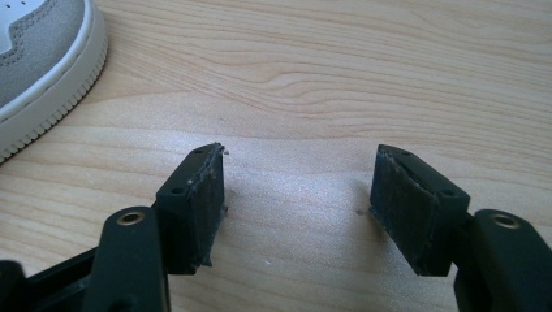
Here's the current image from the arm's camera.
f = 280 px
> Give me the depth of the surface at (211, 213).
Around 0.079 meters.
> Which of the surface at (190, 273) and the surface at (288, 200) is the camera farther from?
The surface at (288, 200) is deeper.
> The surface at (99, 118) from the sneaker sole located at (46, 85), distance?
Straight line: 0.022 meters.
